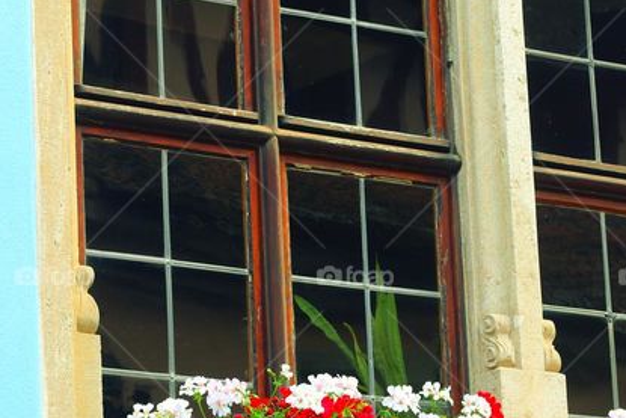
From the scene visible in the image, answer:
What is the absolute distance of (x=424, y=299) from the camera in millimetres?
10804

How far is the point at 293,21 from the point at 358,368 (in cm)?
105

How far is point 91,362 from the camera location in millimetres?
9606

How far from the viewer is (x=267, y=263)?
34.2ft

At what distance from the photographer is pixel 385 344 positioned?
10.5 meters

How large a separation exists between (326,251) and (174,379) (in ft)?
2.46

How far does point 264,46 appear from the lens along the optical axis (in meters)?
10.6

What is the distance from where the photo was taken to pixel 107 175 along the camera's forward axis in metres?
10.3

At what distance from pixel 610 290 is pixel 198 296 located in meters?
1.53

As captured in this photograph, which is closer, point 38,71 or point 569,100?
point 38,71

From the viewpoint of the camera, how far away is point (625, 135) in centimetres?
1160

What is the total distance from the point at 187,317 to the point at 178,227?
26cm

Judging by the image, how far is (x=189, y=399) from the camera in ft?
33.3

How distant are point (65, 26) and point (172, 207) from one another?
2.18 ft

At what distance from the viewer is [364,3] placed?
11106 mm

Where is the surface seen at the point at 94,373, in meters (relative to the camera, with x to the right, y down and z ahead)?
(-0.53, 0.40, 9.61)

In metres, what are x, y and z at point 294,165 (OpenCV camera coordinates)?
(-0.05, -0.12, 10.70)

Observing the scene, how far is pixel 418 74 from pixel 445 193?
387 mm

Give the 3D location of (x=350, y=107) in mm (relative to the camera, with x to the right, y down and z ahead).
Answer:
(104, -278, 10926)
